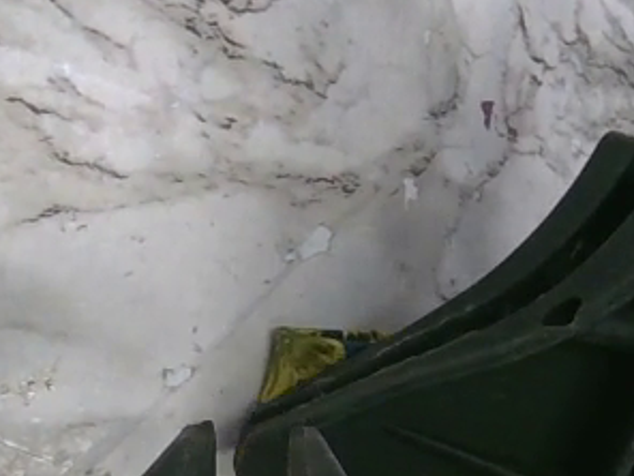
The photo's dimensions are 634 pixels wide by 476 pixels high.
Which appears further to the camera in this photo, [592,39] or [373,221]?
[592,39]

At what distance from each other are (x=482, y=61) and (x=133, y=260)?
14.3 cm

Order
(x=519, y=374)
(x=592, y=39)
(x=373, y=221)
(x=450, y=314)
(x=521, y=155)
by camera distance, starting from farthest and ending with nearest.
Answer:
1. (x=592, y=39)
2. (x=521, y=155)
3. (x=373, y=221)
4. (x=450, y=314)
5. (x=519, y=374)

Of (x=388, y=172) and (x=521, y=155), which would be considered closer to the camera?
(x=388, y=172)

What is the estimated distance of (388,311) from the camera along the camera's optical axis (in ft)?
0.82

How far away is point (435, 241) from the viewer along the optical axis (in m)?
0.26

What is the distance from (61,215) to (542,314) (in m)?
0.10

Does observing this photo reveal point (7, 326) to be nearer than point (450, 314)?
Yes

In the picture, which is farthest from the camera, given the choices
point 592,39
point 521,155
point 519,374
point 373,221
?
point 592,39

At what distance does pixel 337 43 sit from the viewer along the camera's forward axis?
0.739 ft

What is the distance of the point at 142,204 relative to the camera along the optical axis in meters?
0.18

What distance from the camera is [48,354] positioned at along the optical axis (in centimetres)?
16.9

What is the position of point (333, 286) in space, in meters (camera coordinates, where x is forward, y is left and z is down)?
(0.231, -0.004, 0.014)

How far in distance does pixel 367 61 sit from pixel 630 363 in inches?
4.18

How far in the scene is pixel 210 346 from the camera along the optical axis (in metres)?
0.20

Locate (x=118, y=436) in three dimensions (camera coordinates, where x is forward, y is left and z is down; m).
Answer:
(0.182, 0.044, 0.044)

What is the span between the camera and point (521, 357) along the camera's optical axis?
179 mm

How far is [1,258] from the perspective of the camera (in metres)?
0.16

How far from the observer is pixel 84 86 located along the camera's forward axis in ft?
0.56

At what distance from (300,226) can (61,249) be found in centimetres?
6.9

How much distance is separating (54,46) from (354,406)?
3.82 inches

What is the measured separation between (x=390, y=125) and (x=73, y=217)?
0.341 feet

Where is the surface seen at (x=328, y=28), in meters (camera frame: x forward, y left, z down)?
(0.222, -0.003, -0.053)
